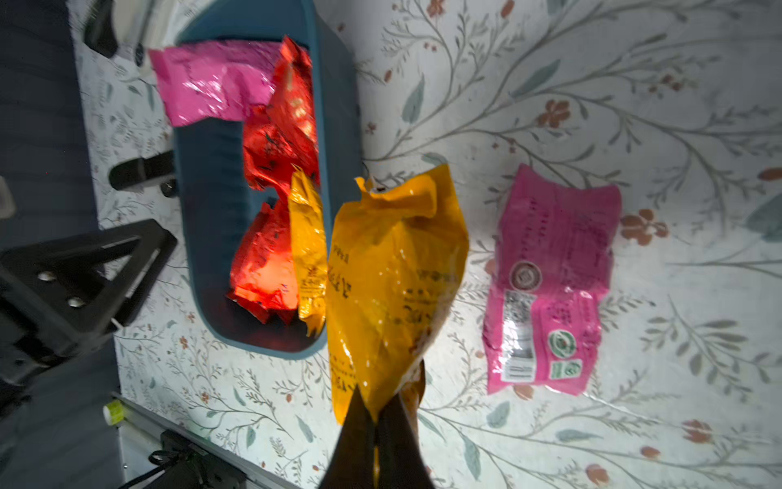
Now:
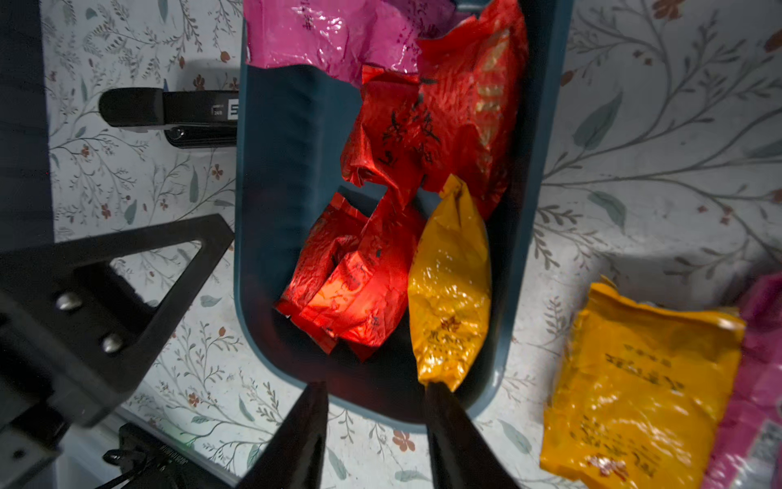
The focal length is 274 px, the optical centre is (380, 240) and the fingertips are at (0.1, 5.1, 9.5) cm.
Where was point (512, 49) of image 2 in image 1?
[299, 73]
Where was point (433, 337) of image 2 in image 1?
[303, 283]
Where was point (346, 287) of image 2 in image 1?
[258, 265]
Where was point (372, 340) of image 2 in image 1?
[289, 304]
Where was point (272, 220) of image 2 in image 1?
[216, 231]
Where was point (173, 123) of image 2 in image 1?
[153, 178]
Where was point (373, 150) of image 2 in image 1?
[255, 162]
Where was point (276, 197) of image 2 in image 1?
[216, 213]
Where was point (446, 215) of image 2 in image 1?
[295, 193]
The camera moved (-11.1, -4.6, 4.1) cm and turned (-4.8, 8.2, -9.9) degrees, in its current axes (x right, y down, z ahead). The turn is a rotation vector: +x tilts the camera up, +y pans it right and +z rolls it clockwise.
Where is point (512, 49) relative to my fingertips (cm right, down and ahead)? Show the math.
Match in image 1: (299, 73)
Lens distortion: small
With the camera's turn undone = (299, 73) rotated by (4.8, -8.2, 9.9) degrees = (284, 14)
Parallax in x = 284 - 512 = -228 px
Pixels from centre = 284 - 380 = -96 px
Depth = (focal length * move right - pixels from centre * move ahead) / parallax = (274 * (-11.1) - (-96) * 4.1) / (-228) = (-3041.4 - (-393.6)) / (-228) = -2647.8 / (-228) = 11.6 cm
Right of the camera: about 5.6 cm
Down from the camera: about -7.5 cm
From the fingertips = (right, down, depth) - fingertips = (5.6, -7.5, 11.6) - (0.1, 5.1, 9.5) = (5.5, -12.6, 2.1) cm
Would closing now pinch that exact spot? no
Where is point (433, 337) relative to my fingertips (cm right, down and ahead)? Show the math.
Match in image 1: (303, 283)
Lens distortion: small
With the camera's turn undone = (303, 283) rotated by (4.8, -8.2, 9.9) degrees = (255, 244)
Parallax in x = 255 - 433 = -178 px
Pixels from centre = 255 - 380 = -125 px
Depth = (focal length * move right - pixels from centre * move ahead) / parallax = (274 * (-11.1) - (-125) * 4.1) / (-178) = (-3041.4 - (-512.5)) / (-178) = -2528.9 / (-178) = 14.2 cm
Right of the camera: about 2.8 cm
Down from the camera: about 4.7 cm
From the fingertips = (right, down, depth) - fingertips = (2.8, 4.7, 14.2) - (0.1, 5.1, 9.5) = (2.7, -0.4, 4.7) cm
Would closing now pinch that exact spot? no
